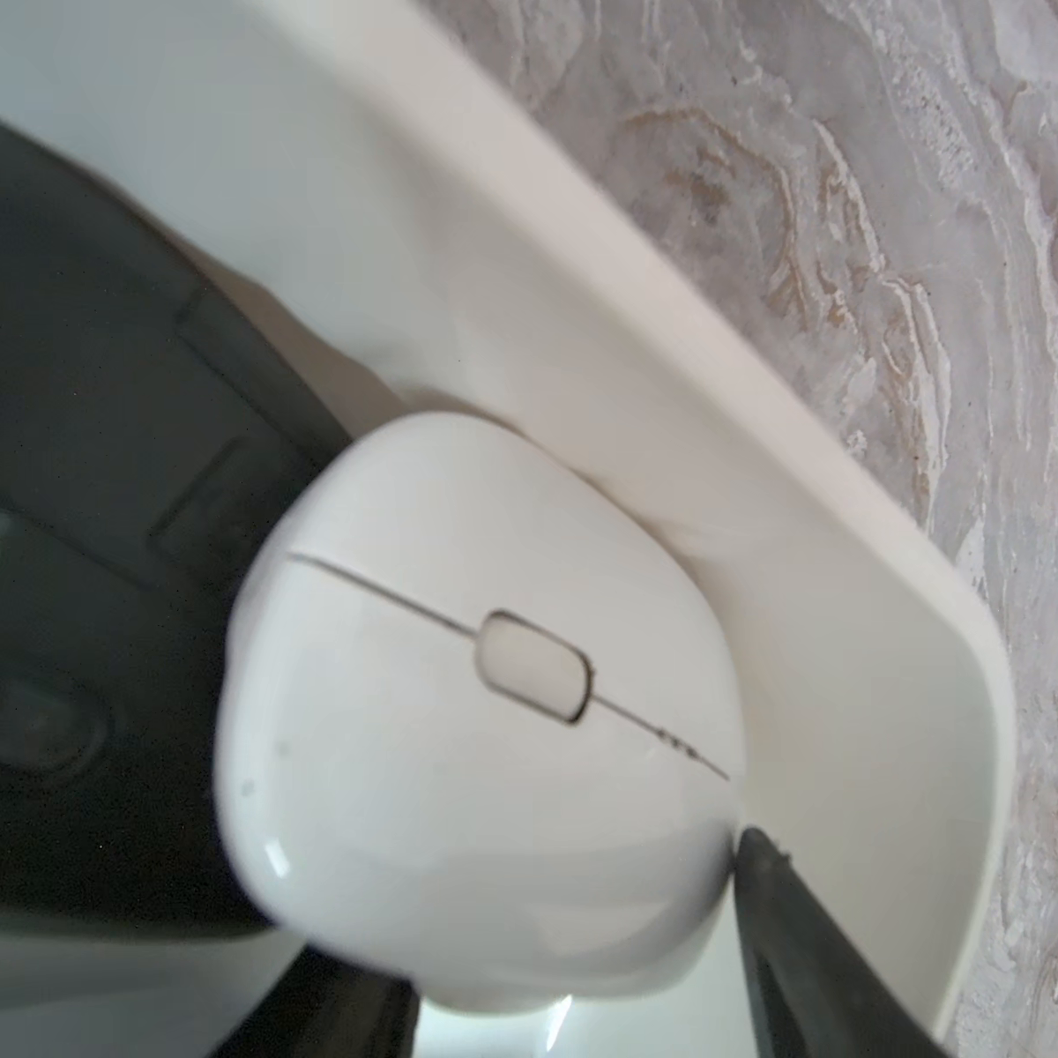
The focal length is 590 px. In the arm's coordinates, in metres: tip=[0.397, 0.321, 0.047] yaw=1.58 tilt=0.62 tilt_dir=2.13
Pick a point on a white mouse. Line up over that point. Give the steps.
White mouse: at (479, 872)
Where the gripper would land: (587, 859)
Error right in the picture ≈ -0.025 m
Error up in the picture ≈ 0.019 m, after correcting for the viewing angle (in raw pixels, the point is below the landing spot)
Picture right, in the arm's axes = (cos(yaw), sin(yaw)) = (cos(1.58), sin(1.58)) = (-0.009, 1.000)
Picture up, in the arm's axes = (-sin(yaw), cos(yaw)) = (-1.000, -0.009)
Move = error right × picture right + error up × picture up = -0.025 × (-0.009, 1.000) + 0.019 × (-1.000, -0.009) = (-0.019, -0.025) m
New position = tip + move = (0.397, 0.321) + (-0.019, -0.025) = (0.378, 0.296) m
Length of the move = √((-0.019)² + (-0.025)²) = 0.031 m
Lined up to begin with (within 0.02 m)? 0.031 ≥ 0.02, so no
